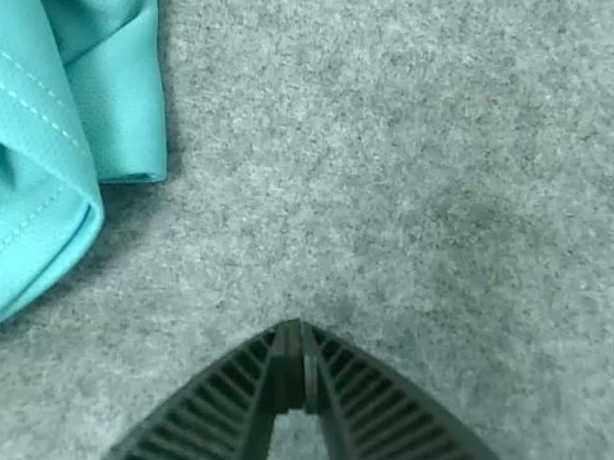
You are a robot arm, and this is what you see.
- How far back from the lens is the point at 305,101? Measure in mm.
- The depth of the point at 305,101 is 174 mm.
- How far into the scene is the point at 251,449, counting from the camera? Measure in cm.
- Measured from the camera, the point at 251,449 is 9.4 cm away.
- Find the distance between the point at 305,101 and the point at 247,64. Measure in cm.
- As the crow flies, the point at 305,101 to the point at 247,64 is 2.0 cm.
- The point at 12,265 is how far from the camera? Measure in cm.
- The point at 12,265 appears at a camera distance of 13.2 cm.
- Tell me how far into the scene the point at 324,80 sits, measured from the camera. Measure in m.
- The point at 324,80 has a depth from the camera of 0.176 m.
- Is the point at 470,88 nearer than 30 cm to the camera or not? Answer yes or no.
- yes
